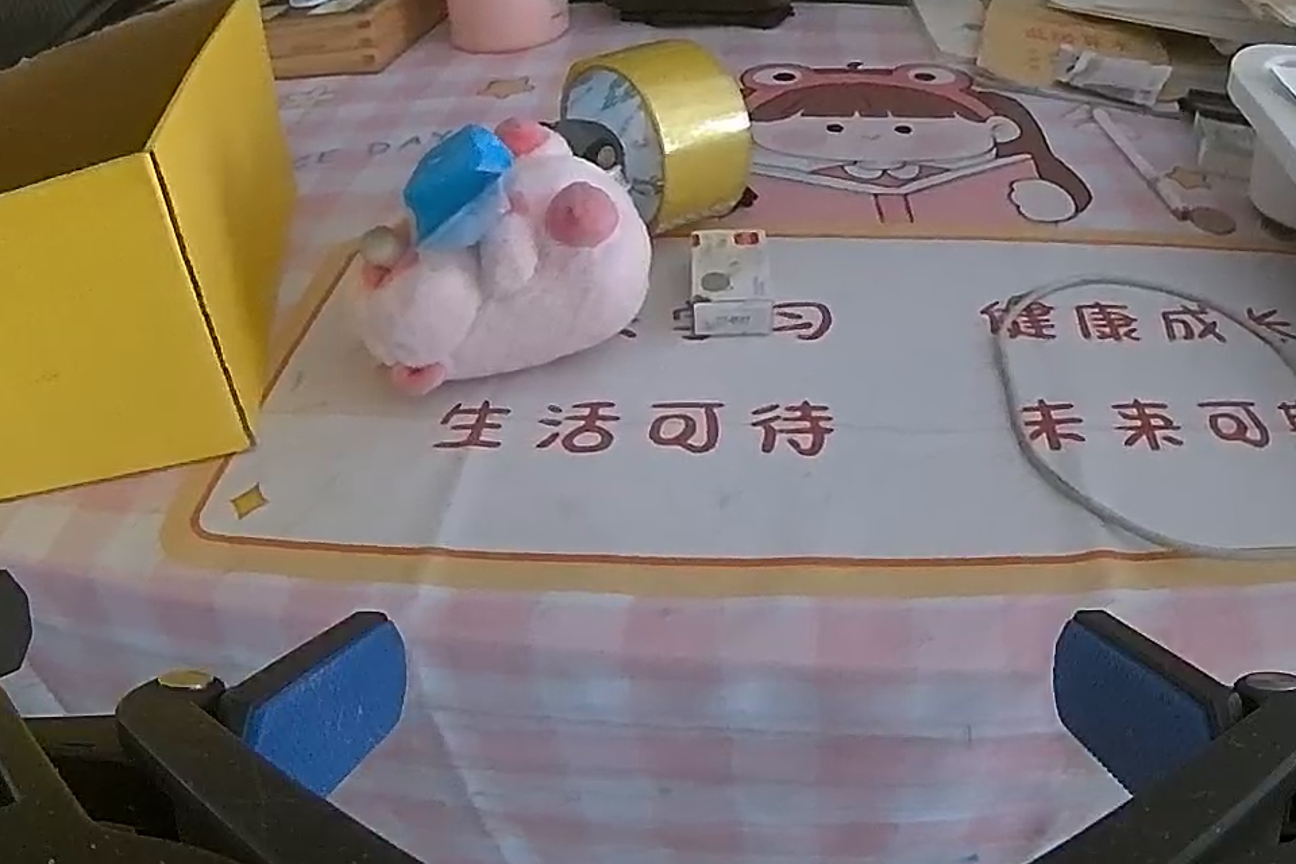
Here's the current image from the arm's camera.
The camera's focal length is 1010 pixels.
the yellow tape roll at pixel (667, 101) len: 0.084 m
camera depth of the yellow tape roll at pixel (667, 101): 0.395 m
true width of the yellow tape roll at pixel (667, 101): 0.056 m
